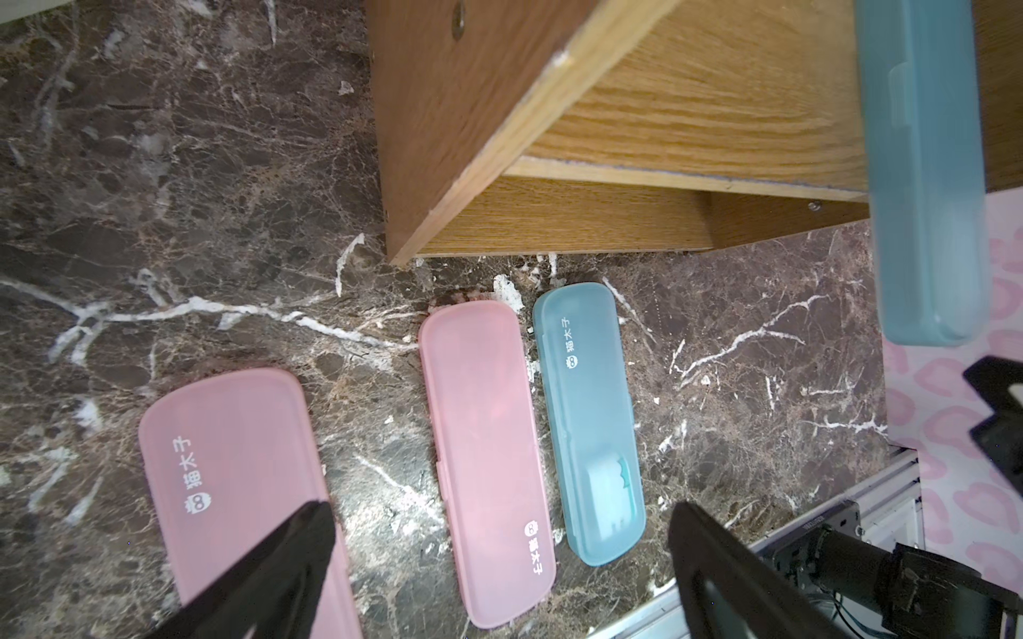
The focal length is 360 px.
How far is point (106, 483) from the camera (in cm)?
18.7
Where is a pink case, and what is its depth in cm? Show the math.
Location: (470, 340)
Opposite edges: (438, 471), (539, 456)
Apparent size = sqrt((539 - 438)^2 + (471 - 456)^2) = 102 px
Physical size ≈ 7.7 cm
Depth = focal length * physical size / apparent size = 360 * 7.7 / 102 = 27.2 cm
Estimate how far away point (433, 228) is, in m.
0.155
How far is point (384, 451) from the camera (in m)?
0.244
